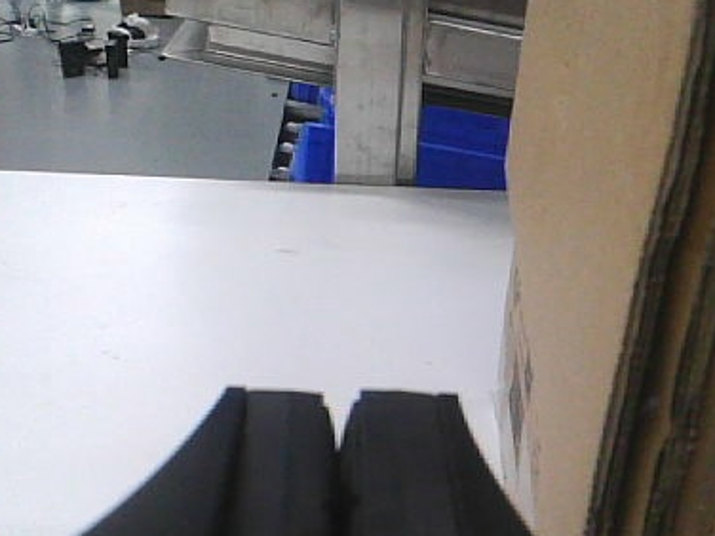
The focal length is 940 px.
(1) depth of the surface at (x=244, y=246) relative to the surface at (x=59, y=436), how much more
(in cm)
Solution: 19.2 cm.
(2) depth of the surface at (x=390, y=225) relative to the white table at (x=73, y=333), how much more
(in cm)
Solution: 14.6 cm.
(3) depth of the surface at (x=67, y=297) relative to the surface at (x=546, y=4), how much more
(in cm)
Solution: 23.5 cm.
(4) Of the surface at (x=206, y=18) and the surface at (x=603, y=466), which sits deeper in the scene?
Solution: The more distant is the surface at (x=206, y=18).
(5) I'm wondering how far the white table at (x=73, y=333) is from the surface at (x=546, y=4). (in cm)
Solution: Best guess: 31.3 cm.
